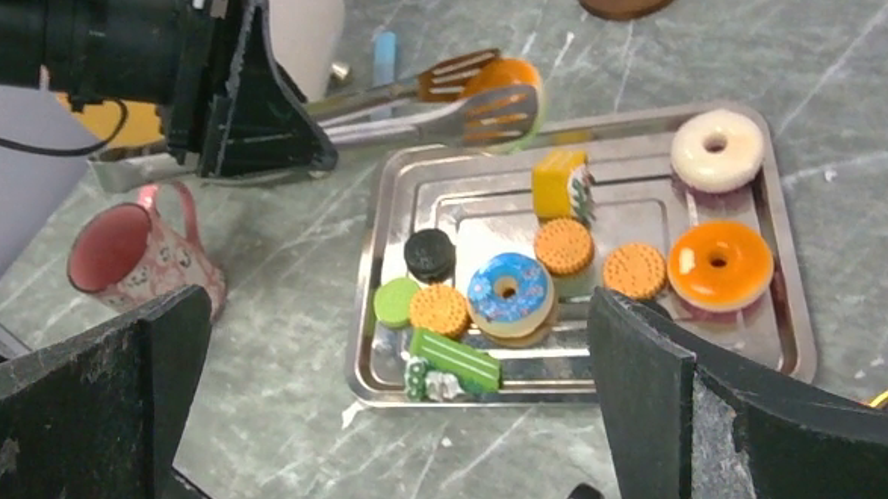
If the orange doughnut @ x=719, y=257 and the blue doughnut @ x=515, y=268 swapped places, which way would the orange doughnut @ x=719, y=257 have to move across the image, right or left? Left
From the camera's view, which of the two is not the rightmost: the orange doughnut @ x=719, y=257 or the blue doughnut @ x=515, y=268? The blue doughnut
